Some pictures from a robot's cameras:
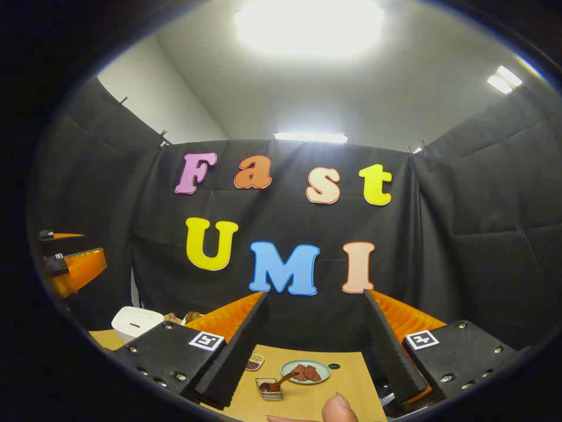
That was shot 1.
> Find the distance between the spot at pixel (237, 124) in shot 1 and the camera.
3.01 meters
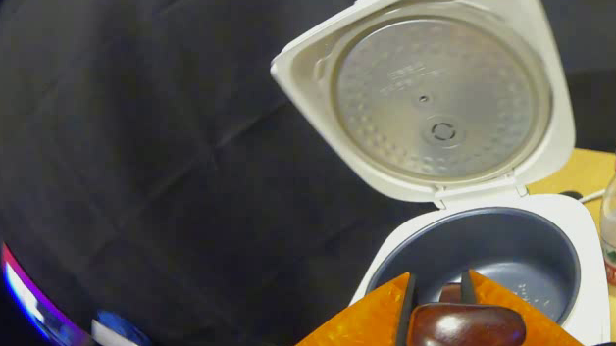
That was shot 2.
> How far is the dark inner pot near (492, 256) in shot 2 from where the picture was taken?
0.26 meters
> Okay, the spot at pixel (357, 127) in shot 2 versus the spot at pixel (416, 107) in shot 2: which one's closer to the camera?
The spot at pixel (416, 107) in shot 2
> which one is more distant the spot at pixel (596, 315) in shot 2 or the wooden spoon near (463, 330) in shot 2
The spot at pixel (596, 315) in shot 2
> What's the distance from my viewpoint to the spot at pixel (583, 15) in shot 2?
0.28 meters
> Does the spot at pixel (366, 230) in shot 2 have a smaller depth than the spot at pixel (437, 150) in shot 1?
No
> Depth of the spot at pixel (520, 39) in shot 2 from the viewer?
0.16 meters
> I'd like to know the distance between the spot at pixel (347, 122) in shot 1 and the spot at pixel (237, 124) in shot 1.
1.88 meters
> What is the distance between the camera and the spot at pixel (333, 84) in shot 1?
1.87 meters
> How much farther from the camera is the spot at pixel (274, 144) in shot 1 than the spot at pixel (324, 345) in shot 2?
1.05 meters
